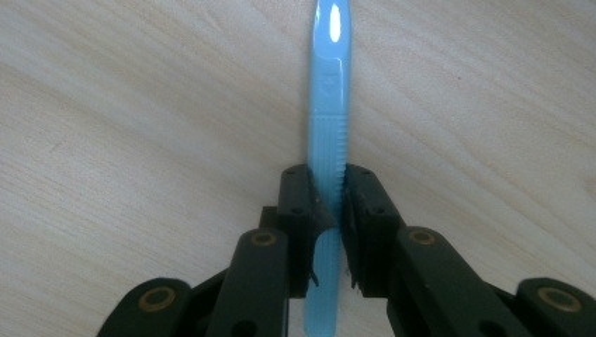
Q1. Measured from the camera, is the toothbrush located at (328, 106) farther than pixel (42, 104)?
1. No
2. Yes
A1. 1. No

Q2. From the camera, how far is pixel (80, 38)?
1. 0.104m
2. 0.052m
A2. 1. 0.104m

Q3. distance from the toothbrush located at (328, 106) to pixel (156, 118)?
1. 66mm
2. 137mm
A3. 1. 66mm

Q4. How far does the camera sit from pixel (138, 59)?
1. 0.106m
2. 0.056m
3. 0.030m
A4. 1. 0.106m

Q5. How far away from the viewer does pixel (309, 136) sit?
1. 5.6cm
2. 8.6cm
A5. 2. 8.6cm

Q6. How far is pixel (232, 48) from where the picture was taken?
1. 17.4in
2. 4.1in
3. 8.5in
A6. 2. 4.1in

